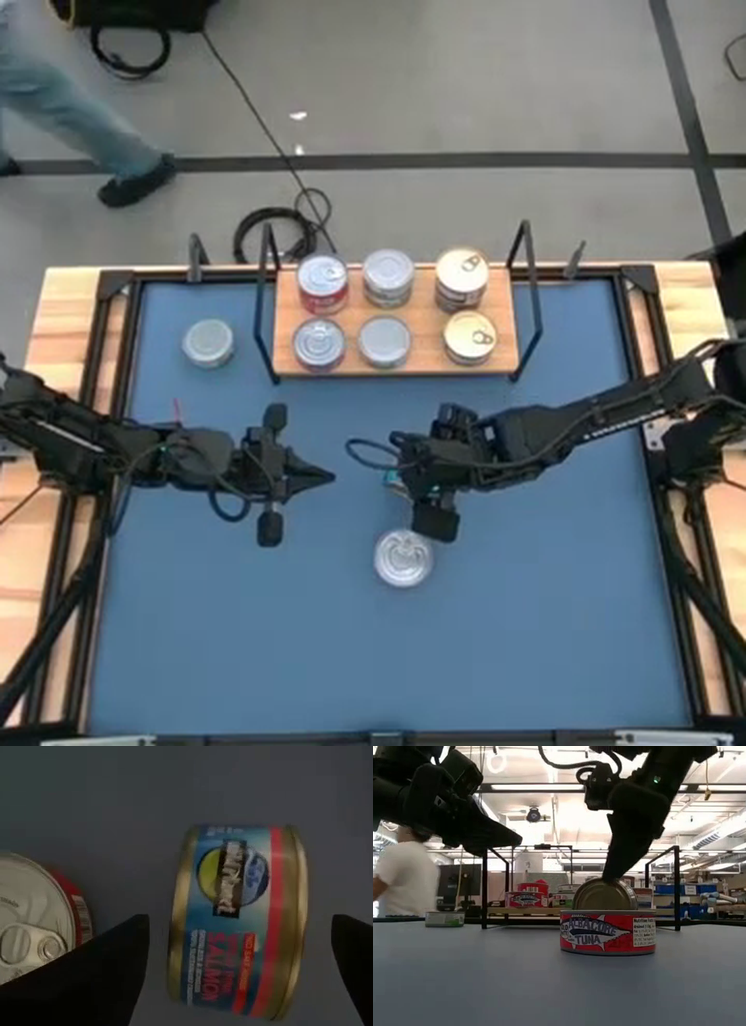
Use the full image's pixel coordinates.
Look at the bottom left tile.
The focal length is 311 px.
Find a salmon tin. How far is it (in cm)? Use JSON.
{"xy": [237, 919], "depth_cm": 10.1}
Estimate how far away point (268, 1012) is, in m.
0.11
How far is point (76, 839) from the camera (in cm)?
18.3
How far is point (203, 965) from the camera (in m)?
0.10
